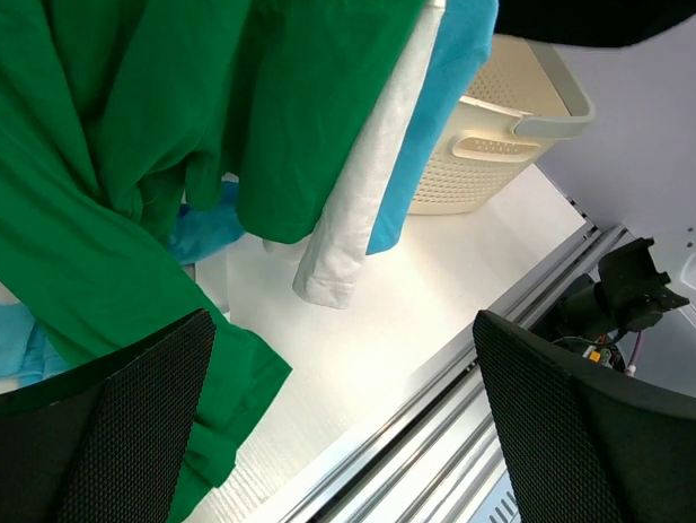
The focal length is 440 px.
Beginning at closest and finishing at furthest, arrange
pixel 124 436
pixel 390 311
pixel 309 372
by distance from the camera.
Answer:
pixel 124 436 → pixel 309 372 → pixel 390 311

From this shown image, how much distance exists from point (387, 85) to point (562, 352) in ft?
0.527

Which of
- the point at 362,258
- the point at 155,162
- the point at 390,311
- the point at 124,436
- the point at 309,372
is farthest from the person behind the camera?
the point at 390,311

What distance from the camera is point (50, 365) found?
1.032 feet

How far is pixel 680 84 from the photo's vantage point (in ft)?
2.145

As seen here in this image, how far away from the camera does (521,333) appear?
118 millimetres

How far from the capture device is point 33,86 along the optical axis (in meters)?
0.236

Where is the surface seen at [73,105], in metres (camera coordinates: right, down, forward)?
(-0.160, -0.091, 0.255)

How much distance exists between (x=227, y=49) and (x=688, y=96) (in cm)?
73.9

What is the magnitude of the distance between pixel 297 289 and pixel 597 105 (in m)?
0.682

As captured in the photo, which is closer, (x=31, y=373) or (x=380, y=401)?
(x=31, y=373)

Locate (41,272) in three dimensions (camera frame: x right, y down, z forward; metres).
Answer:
(-0.189, 0.007, 0.269)

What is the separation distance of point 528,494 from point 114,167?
10.59 inches

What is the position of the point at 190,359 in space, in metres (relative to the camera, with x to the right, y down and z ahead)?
(-0.045, 0.028, 0.126)

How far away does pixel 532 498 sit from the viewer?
0.102 meters

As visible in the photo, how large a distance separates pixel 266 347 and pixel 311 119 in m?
0.240

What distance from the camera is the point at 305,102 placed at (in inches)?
8.50

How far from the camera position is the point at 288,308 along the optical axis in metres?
0.439

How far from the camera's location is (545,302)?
609 millimetres

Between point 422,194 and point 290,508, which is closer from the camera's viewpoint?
point 290,508

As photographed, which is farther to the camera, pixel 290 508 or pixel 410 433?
pixel 410 433

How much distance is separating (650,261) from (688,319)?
367 millimetres

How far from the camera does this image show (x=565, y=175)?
82.0cm
